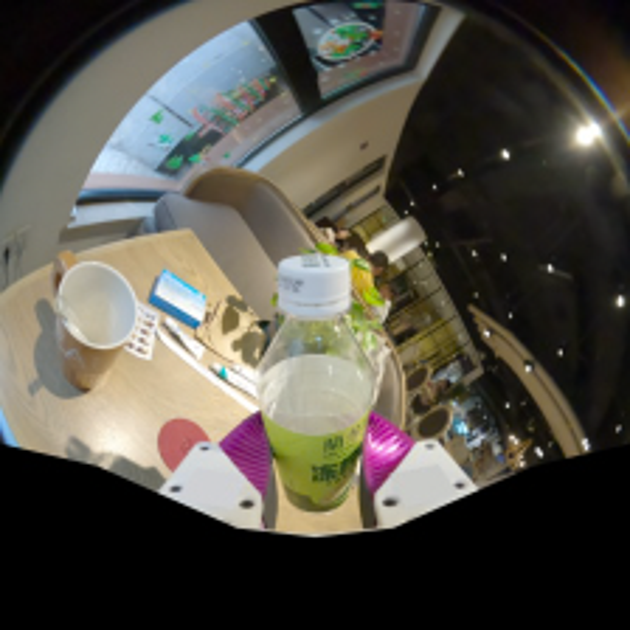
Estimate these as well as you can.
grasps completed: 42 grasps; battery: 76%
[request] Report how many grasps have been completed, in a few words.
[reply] 42 grasps
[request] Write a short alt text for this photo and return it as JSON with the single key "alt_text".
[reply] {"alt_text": "Fisheye view of a gripper holding a drink bottle by a wooden table in an indoor seating area"}
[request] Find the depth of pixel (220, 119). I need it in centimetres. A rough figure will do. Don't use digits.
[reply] eighty-six centimetres
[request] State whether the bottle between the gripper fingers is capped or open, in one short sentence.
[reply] The bottle is capped.
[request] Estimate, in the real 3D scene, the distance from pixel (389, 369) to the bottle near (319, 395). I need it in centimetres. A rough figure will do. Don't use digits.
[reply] one hundred sixty-five centimetres
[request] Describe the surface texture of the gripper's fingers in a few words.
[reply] Ridged, with parallel lines
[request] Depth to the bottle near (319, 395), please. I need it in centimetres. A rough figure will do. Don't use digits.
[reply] nine centimetres
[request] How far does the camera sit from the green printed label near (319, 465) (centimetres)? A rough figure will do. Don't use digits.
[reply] ten centimetres
